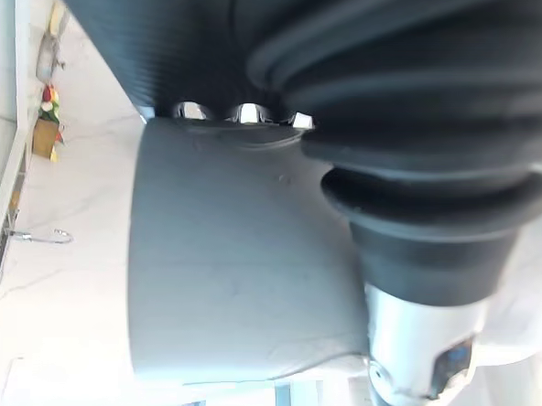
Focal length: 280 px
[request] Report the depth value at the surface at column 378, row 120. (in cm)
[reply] It's about 5 cm away.
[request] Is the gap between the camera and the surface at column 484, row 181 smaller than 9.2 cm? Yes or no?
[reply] Yes.
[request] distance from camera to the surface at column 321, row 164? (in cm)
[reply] I'd say 8 cm.
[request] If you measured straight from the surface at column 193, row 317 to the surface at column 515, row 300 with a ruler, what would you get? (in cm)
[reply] I get 9 cm.
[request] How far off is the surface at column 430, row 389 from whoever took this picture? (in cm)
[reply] The surface at column 430, row 389 sits about 7 cm away.
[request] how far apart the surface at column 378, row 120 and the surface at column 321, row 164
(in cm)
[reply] Looks like 3 cm.
